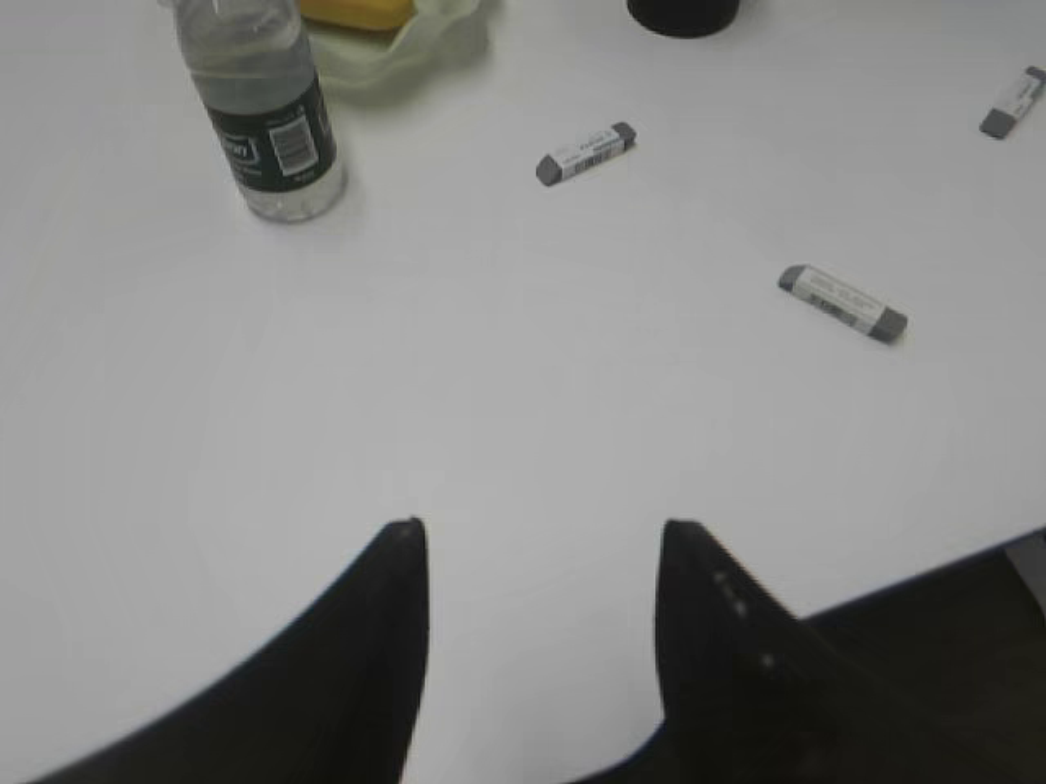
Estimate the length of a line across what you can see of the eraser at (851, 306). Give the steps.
Real span: about 6.4 cm
Opposite edges: (786, 271), (901, 333)
Apparent span = sqrt((901 - 786)^2 + (333 - 271)^2) = 131 px
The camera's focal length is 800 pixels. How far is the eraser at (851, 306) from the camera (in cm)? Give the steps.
Distance from the camera = focal length * real span / apparent span = 800 * 6.4 / 131 = 39.1 cm
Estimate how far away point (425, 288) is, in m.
0.432
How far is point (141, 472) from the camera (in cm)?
37.3
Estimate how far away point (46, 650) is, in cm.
33.0
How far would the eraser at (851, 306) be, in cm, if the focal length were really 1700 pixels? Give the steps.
Distance from the camera = focal length * real span / apparent span = 1700 * 6.4 / 131 = 83.1 cm
